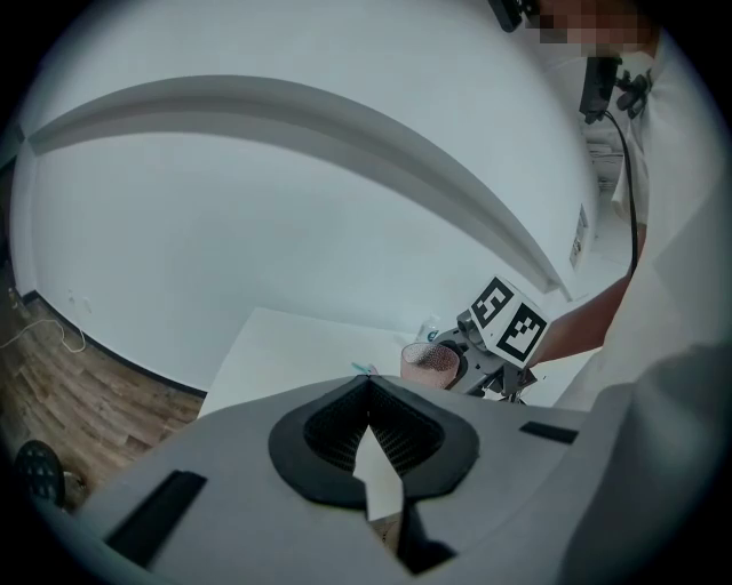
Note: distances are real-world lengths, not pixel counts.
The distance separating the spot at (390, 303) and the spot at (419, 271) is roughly 19 cm.
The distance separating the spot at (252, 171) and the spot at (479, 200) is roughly 94 cm.
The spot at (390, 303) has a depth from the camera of 78 cm.
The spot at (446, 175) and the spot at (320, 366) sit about 83 cm from each other.
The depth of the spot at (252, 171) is 46 cm.
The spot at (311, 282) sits 65 cm from the camera.
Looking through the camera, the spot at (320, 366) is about 44 cm away.
